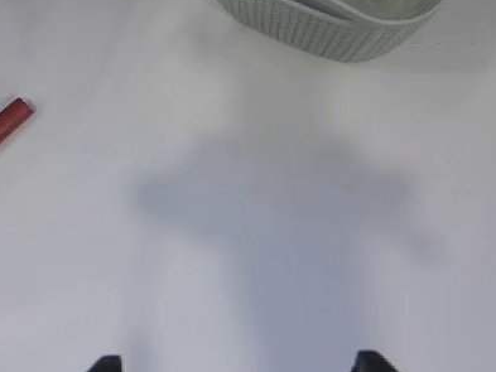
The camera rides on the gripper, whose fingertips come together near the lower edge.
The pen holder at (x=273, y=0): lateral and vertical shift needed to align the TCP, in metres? right by 0.026, up by 0.052
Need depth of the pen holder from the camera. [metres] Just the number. 0.338
